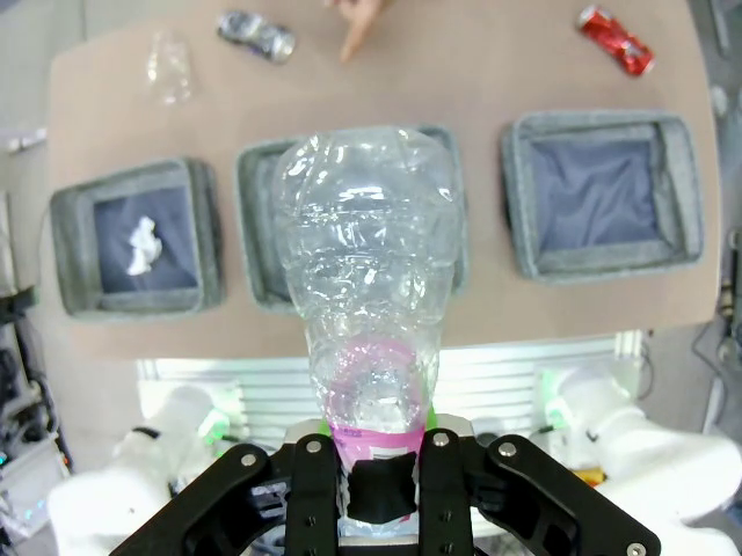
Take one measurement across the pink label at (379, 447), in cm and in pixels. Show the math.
Actual span ≈ 2.2 cm
Endpoints: (337, 447), (418, 448)
Span in the image = √((418 - 337)² + (448 - 447)²) = 81 px
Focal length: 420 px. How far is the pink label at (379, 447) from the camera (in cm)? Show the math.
Depth = focal length × actual span / span in the image = 420 × 2.2 / 81 = 11.4 cm
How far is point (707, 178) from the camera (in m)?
0.532
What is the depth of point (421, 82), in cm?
55.3
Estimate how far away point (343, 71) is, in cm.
55.7
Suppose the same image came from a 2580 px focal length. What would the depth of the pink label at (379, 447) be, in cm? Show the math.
Depth = focal length × actual span / span in the image = 2580 × 2.2 / 81 = 70.1 cm
